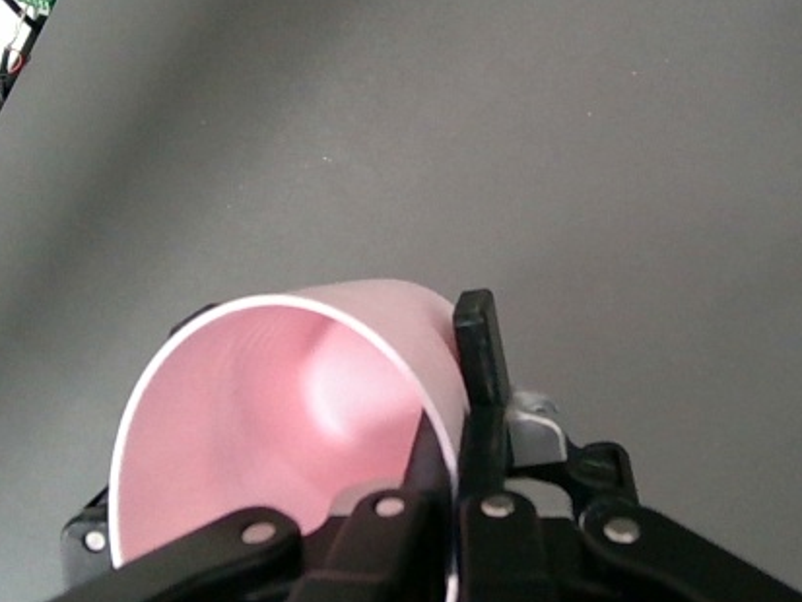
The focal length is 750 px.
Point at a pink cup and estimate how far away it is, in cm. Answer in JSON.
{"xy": [286, 402], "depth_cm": 20.8}
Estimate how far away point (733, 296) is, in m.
0.557
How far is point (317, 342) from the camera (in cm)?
21.7
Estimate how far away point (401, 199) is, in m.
0.588
